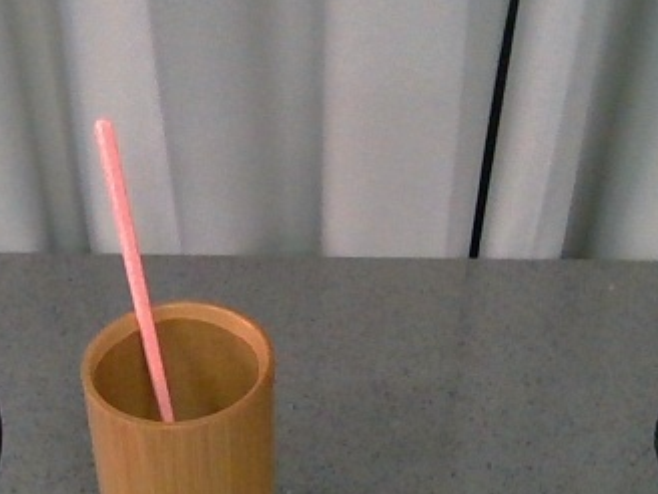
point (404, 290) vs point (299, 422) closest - Point (299, 422).
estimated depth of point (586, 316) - 59.7cm.
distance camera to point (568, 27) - 55.6cm.
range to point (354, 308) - 59.2cm.
